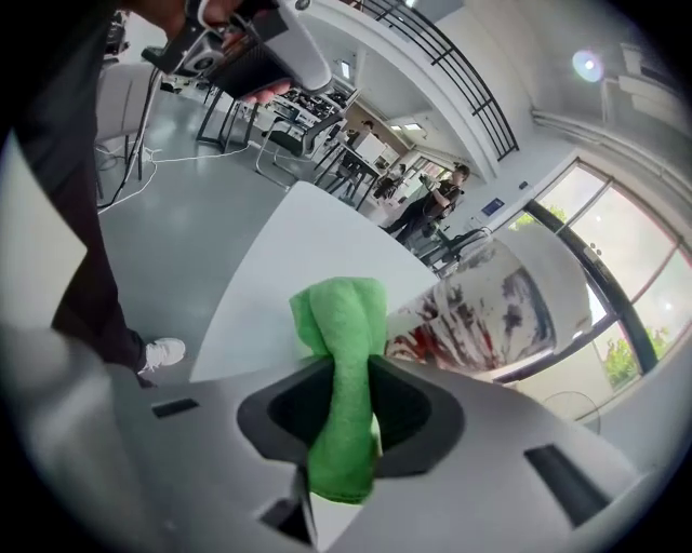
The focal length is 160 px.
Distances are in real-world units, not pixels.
- Distance from pixel (x=451, y=166) to pixel (x=469, y=154)? A rough figure will do.
- roughly 6 ft
- From pixel (x=454, y=217), how far is pixel (x=372, y=150)? A rough figure will do.
- I'd say 9 ft.
- Estimate depth: pixel (x=370, y=159). A rough figure will do.
- Estimated at 5 ft.
- What depth would a depth sensor at the camera report for pixel (x=451, y=166)? A rough figure will do.
- Approximately 13 ft.
- Looking at this photo, what's the depth of pixel (x=479, y=156)? A rough figure will do.
- Roughly 8 ft from the viewpoint.
- Let me know the depth of pixel (x=372, y=150). A rough figure will do.
- About 5 ft.
- is pixel (x=469, y=154) further away than 4 ft from cam
Answer yes or no.
- yes
